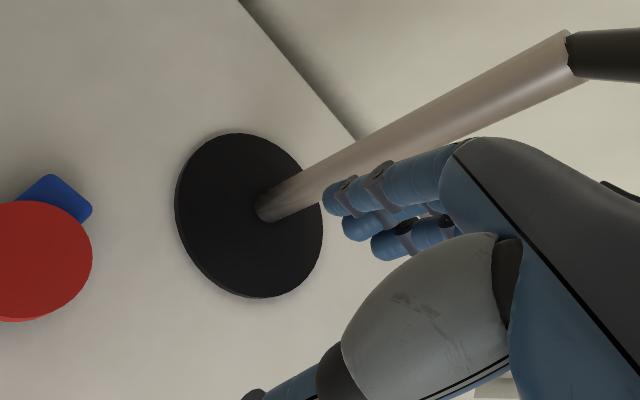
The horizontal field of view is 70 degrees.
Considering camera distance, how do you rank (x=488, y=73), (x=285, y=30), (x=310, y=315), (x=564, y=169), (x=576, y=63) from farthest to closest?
(x=285, y=30) > (x=310, y=315) > (x=488, y=73) > (x=576, y=63) > (x=564, y=169)

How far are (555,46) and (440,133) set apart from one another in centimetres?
9.4

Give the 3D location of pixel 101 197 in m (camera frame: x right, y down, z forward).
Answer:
(-0.207, -0.002, 0.433)

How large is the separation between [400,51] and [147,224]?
1.311ft

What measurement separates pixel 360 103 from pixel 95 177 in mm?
409

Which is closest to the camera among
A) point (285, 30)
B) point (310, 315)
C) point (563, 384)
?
point (563, 384)

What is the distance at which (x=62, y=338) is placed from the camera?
37.8cm

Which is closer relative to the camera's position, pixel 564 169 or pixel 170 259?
pixel 564 169

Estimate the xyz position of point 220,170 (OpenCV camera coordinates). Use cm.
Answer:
(-11.1, -3.3, 50.8)

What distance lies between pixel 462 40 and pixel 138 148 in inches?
16.22

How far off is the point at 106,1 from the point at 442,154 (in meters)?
0.502

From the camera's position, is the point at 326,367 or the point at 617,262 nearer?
the point at 617,262

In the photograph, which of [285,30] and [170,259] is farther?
[285,30]

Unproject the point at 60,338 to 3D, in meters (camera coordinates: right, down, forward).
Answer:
(-0.215, 0.115, 0.378)

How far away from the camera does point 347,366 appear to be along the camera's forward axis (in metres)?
0.088

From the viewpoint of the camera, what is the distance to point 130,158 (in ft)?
1.520

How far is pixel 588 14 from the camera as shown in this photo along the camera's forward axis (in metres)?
0.504

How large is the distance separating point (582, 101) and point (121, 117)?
1.778ft

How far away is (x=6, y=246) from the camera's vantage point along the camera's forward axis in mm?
315

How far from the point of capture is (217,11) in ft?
1.976

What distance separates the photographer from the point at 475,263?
7.7cm

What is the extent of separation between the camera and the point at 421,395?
8.1 centimetres

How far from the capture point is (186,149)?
509 mm
